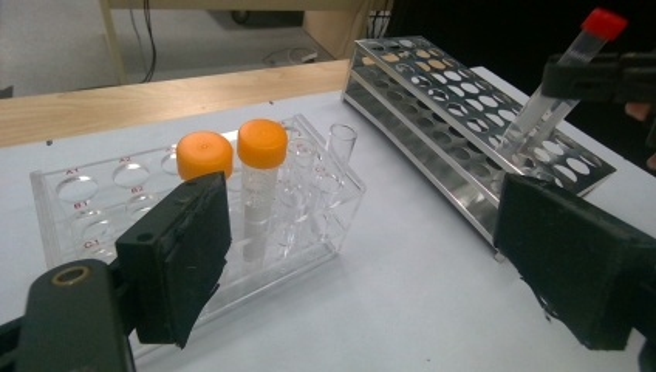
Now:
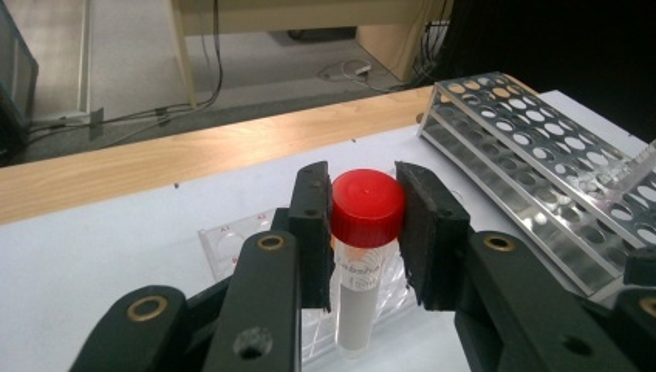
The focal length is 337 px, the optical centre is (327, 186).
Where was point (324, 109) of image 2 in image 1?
[245, 74]
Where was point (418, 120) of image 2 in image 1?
[343, 86]
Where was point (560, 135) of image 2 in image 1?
[475, 93]
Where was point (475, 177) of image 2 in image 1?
[395, 139]
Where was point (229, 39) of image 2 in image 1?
[167, 20]
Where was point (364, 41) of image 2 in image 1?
[311, 28]
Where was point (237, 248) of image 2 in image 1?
[87, 194]
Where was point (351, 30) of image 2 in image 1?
[299, 17]
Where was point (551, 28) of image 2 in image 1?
[484, 19]
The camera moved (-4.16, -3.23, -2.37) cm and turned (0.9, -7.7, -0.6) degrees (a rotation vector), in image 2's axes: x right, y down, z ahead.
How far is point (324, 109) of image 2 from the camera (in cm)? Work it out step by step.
Same point in image 1: (245, 74)
Lens distortion: small
With the camera's turn undone = (245, 74) rotated by (-0.9, 7.7, 0.6) degrees = (293, 82)
Parallax in x = 293 - 324 = -31 px
Pixels from centre = 293 - 327 = -34 px
Depth = (focal length * move right - pixels from centre * move ahead) / parallax = (337 * (-4.16) - (-34) * (-2.37)) / (-31) = (-1401.92 - 80.58) / (-31) = -1482.5 / (-31) = 47.8 cm
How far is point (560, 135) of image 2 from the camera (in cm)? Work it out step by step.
Same point in image 1: (475, 93)
Lens distortion: small
With the camera's turn undone = (475, 93) rotated by (-0.9, 7.7, 0.6) degrees = (533, 94)
Parallax in y = 94 - 135 = -41 px
Pixels from centre = 94 - 186 = -92 px
Depth = (focal length * move down - pixels from centre * move ahead) / parallax = (337 * (-3.23) - (-92) * (-2.37)) / (-41) = (-1088.51 - 218.04) / (-41) = -1306.55 / (-41) = 31.9 cm
